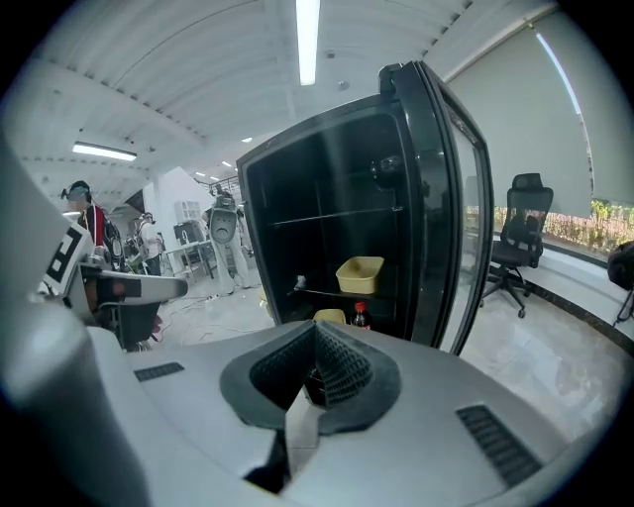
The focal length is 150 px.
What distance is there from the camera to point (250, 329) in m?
1.179

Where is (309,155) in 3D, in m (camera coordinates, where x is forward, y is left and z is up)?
(0.261, 0.014, 0.184)

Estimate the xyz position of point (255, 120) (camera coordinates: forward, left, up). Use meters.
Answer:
(2.081, 1.112, 2.368)

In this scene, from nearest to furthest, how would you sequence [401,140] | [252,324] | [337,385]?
[337,385] → [401,140] → [252,324]

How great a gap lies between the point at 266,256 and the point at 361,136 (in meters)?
0.302

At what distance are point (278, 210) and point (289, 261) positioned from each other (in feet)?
0.447

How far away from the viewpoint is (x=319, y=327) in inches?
3.69

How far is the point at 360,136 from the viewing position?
0.195 meters

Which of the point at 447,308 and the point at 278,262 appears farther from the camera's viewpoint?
the point at 278,262

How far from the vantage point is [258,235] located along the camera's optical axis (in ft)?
1.043

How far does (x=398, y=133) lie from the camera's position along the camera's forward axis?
0.140 meters

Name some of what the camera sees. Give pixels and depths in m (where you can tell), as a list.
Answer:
- office chair [523, 227]
- cola bottle [361, 317]: 0.357 m
- door [452, 217]

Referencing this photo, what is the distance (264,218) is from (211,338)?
4.738ft

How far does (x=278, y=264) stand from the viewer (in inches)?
14.37

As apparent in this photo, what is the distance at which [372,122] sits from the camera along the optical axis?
16.3 centimetres

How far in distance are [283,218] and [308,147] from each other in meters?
0.183

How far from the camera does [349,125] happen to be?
17.7cm

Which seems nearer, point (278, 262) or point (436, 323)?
point (436, 323)
